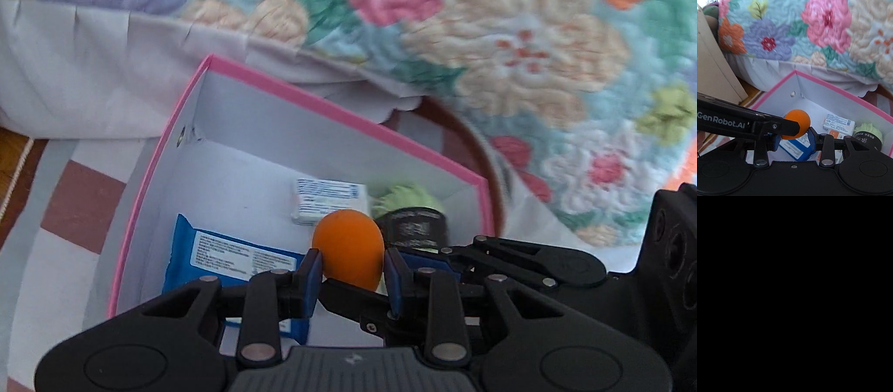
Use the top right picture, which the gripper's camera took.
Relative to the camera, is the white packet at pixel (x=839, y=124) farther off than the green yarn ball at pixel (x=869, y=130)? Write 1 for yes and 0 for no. 1
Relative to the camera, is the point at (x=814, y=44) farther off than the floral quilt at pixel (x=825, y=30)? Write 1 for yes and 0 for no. 1
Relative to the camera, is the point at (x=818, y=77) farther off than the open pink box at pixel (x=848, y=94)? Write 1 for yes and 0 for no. 1
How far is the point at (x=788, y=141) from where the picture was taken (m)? 0.261
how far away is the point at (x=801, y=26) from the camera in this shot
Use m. 0.244
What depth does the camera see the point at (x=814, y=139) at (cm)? 10.4
